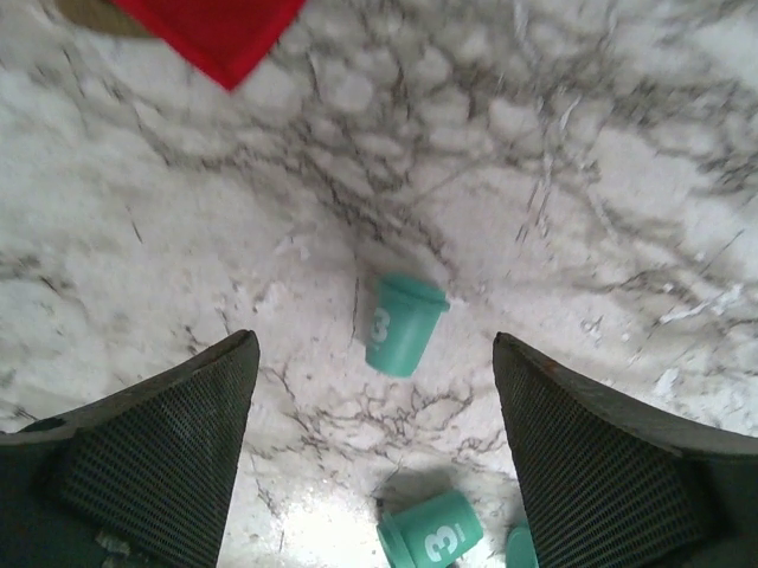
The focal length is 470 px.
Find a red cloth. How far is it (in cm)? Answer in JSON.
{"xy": [213, 30], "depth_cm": 22.1}
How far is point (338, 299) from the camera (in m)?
0.232
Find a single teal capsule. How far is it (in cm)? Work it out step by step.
Pixel: (404, 326)
Opposite edges: (375, 369), (420, 280)
Size in pixels = √((420 - 375)² + (369 - 280)²) = 100 px
Physical size ≈ 4.5 cm
Distance from the camera = focal length · physical size / size in pixels = 470 · 4.5 / 100 = 21.1 cm
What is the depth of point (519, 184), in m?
0.237
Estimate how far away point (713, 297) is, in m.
0.238
